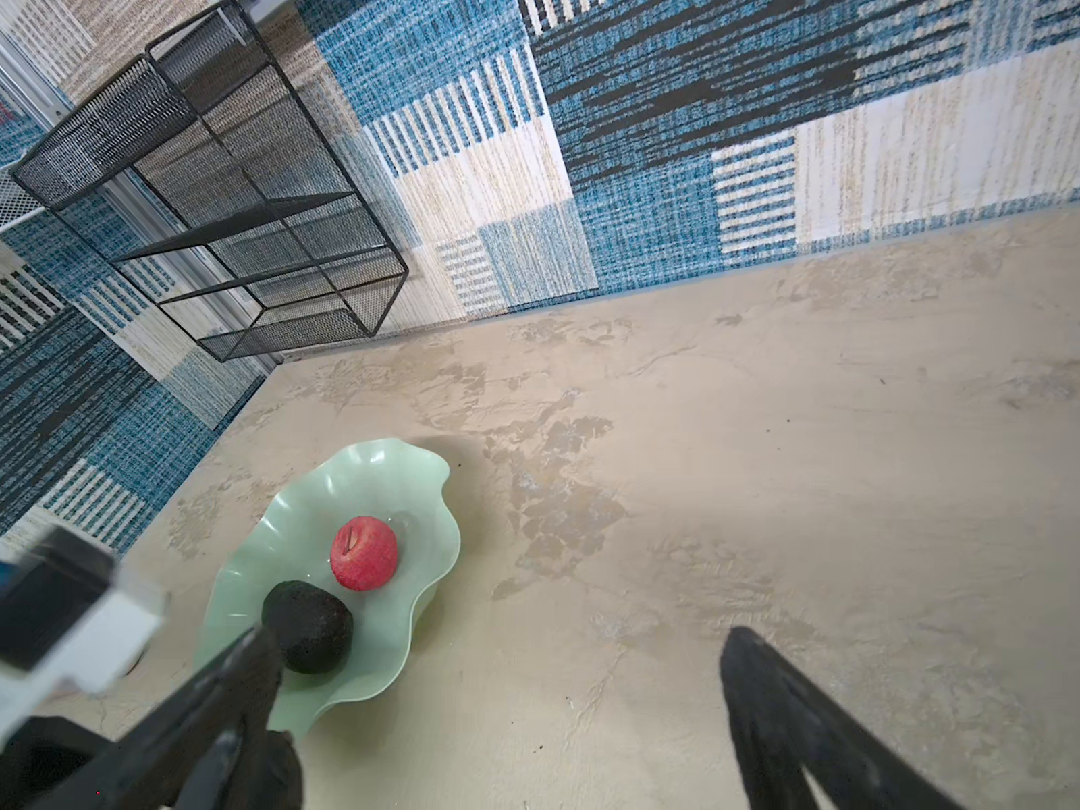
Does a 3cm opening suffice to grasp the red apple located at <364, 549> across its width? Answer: no
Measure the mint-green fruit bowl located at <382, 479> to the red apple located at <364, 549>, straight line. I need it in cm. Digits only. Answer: 8
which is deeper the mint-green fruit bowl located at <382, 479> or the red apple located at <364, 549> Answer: mint-green fruit bowl
